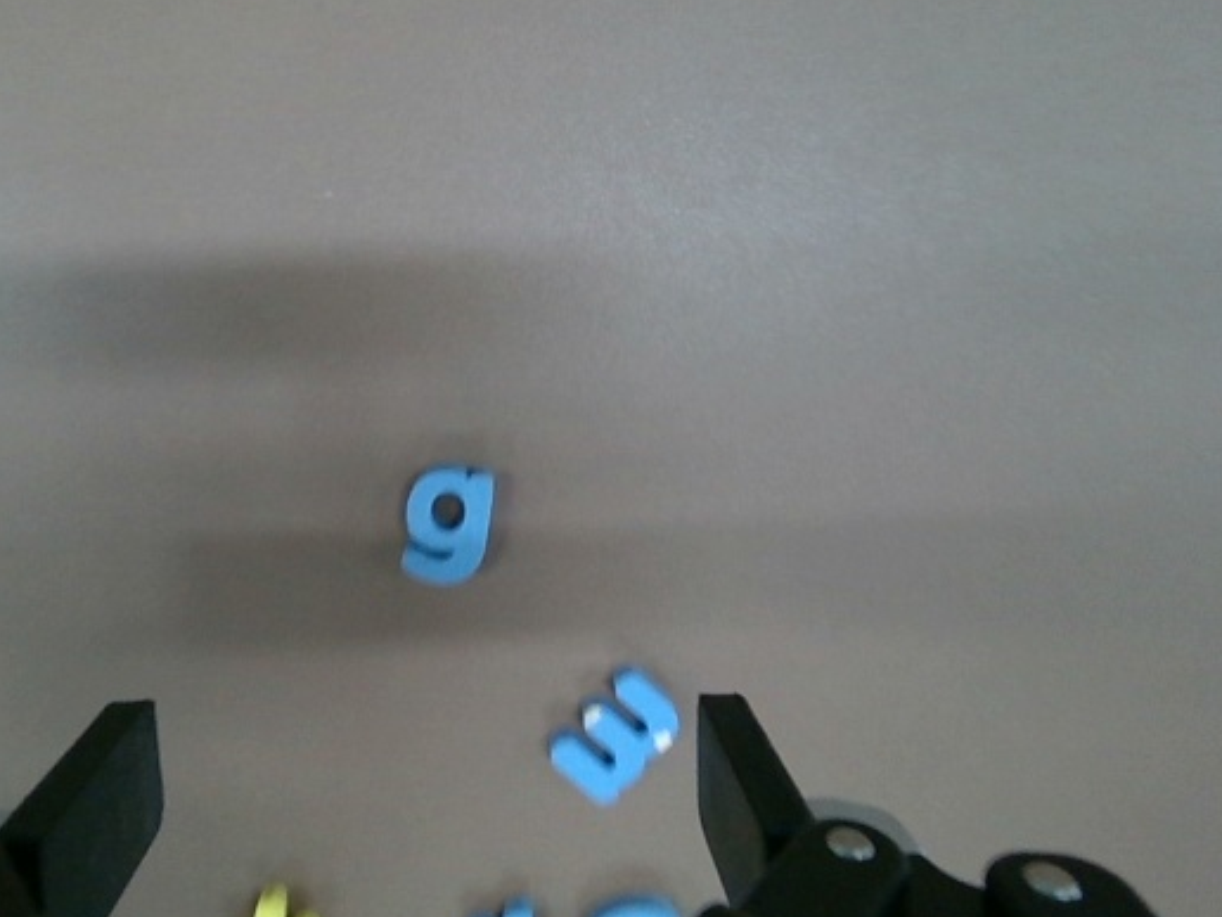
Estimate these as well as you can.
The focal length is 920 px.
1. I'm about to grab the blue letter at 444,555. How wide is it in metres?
Best guess: 0.023 meters.
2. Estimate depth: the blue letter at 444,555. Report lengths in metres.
The camera is 0.262 meters from the blue letter at 444,555.
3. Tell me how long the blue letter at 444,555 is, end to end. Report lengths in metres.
I'd say 0.033 meters.
